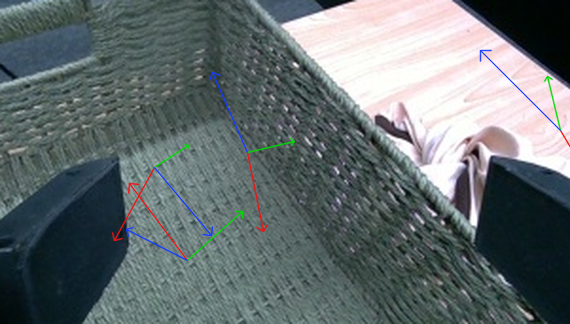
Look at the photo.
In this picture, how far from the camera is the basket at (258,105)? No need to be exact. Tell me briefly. 30 centimetres from the camera.
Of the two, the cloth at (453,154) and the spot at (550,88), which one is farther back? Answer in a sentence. The spot at (550,88) is farther.
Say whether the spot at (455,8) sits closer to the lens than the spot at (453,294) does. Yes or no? No.
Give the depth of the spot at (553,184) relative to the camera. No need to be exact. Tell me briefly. Around 8 centimetres.
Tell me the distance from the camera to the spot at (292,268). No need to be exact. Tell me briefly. About 28 centimetres.
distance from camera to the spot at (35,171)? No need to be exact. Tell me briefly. Roughly 29 centimetres.
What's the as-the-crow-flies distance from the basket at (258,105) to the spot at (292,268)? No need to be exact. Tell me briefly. Looks like 12 centimetres.
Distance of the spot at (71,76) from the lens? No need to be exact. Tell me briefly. Somewhere near 27 centimetres.
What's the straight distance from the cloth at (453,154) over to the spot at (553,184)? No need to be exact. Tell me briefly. About 20 centimetres, straight-line.
